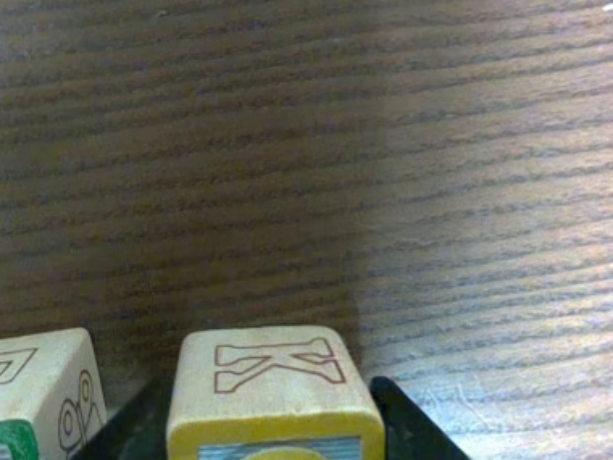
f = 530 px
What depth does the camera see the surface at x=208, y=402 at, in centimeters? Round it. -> 7 centimeters
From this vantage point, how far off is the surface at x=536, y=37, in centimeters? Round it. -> 10 centimeters
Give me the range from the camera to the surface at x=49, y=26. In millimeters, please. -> 83 millimeters
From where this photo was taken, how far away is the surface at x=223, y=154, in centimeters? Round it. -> 9 centimeters
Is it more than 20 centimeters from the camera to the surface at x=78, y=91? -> nope
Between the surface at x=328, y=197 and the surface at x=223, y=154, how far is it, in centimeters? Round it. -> 2 centimeters
